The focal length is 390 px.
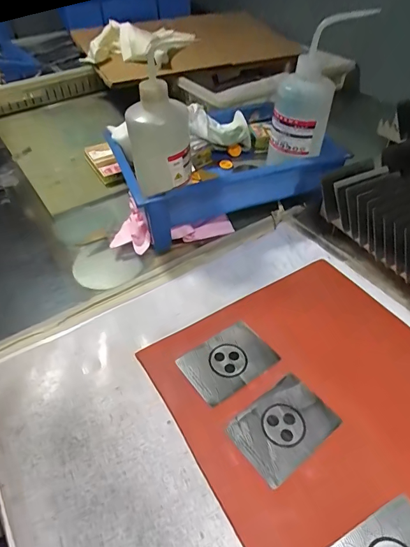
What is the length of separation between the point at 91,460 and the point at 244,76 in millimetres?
982

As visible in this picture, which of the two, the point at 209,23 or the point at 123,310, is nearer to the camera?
the point at 123,310

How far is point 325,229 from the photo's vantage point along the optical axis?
556 mm

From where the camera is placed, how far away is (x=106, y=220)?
2.205 feet

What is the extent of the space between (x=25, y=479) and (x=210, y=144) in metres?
0.491

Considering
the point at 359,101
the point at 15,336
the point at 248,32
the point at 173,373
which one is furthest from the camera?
the point at 248,32

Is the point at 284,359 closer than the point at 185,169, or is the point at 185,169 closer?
the point at 284,359

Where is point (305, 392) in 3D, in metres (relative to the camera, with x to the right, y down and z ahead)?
(0.093, 0.110, 0.362)

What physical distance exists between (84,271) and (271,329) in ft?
0.844

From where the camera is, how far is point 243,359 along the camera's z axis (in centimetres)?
38.7

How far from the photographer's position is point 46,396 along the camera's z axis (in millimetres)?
372

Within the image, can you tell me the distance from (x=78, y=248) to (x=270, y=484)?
390mm

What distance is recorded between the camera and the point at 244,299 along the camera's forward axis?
1.477ft

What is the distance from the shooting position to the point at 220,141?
60.4cm

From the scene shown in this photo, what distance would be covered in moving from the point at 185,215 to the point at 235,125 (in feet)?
0.664

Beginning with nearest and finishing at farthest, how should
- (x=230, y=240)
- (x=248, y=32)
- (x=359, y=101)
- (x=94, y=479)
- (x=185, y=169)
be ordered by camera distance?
(x=94, y=479), (x=185, y=169), (x=230, y=240), (x=359, y=101), (x=248, y=32)

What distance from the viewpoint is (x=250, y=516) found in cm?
29.6

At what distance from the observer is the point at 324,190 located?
488 mm

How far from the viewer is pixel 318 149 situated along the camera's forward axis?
0.521 meters

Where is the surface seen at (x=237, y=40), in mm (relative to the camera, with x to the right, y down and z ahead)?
(91, -649, 1058)

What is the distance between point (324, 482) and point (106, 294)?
303 mm

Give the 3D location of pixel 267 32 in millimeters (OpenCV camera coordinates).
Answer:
(190, -731, 1153)
